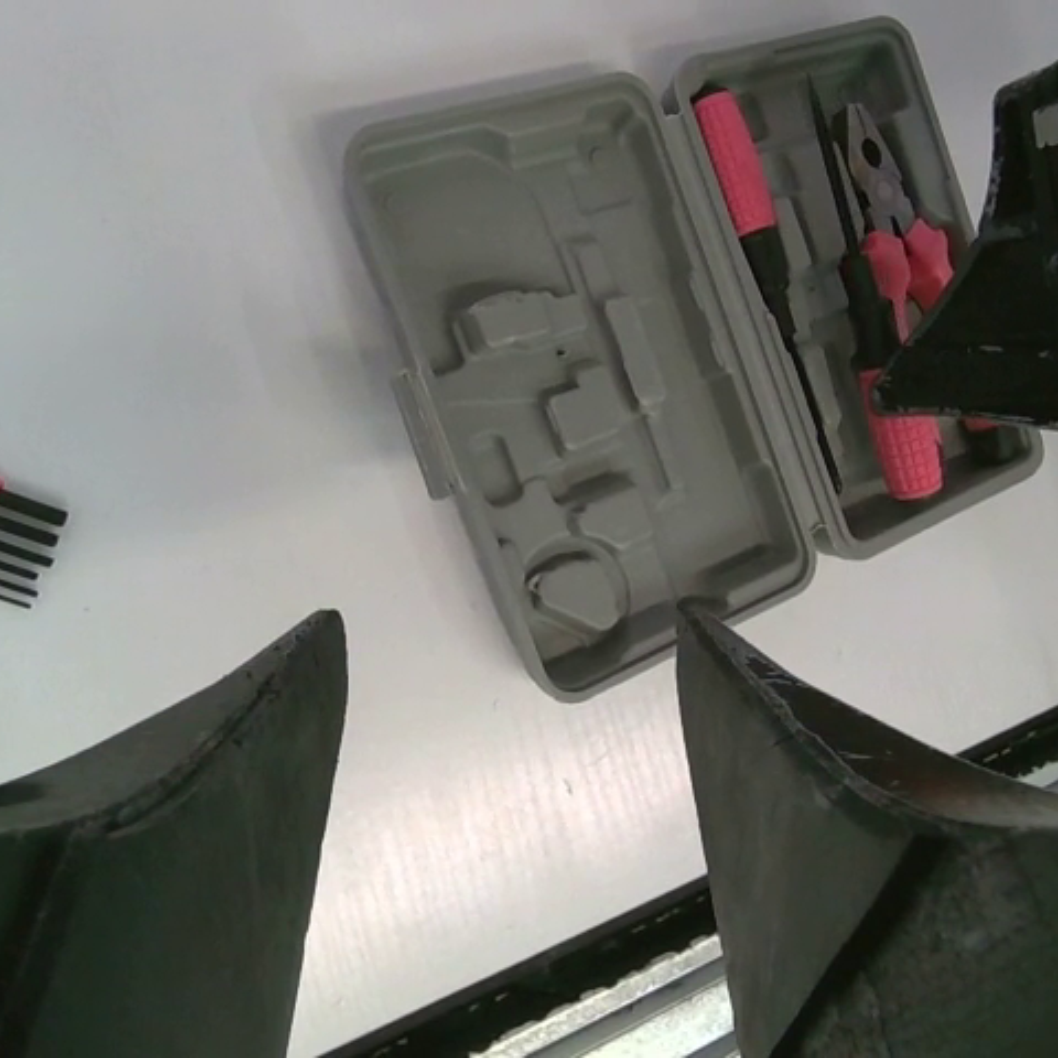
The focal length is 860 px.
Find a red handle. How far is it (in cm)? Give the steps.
Pixel: (909, 441)
Edge pixels: (873, 440), (938, 425)
Size in pixels = sqrt((938 - 873)^2 + (440 - 425)^2) = 67 px
Actual size ≈ 2.5 cm
Distance = focal length * actual size / size in pixels = 860 * 2.5 / 67 = 32.1 cm
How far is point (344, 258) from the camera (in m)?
0.296
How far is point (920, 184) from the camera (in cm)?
35.4
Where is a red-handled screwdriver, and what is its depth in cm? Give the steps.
Pixel: (724, 126)
Edge pixels: (711, 86), (841, 477)
Size in pixels = sqrt((841 - 711)^2 + (477 - 86)^2) = 412 px
Actual size ≈ 16.0 cm
Distance = focal length * actual size / size in pixels = 860 * 16.0 / 412 = 33.4 cm
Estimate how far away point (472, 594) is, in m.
0.306
